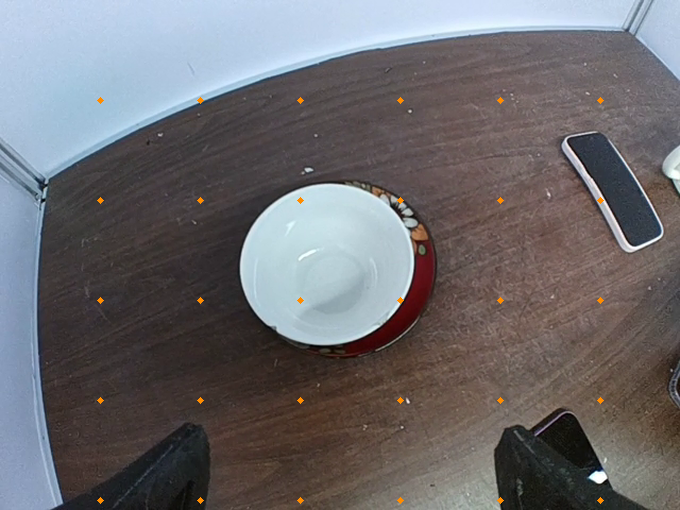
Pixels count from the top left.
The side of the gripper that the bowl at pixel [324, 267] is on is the left.
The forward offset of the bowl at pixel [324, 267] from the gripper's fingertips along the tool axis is 19.4 cm.
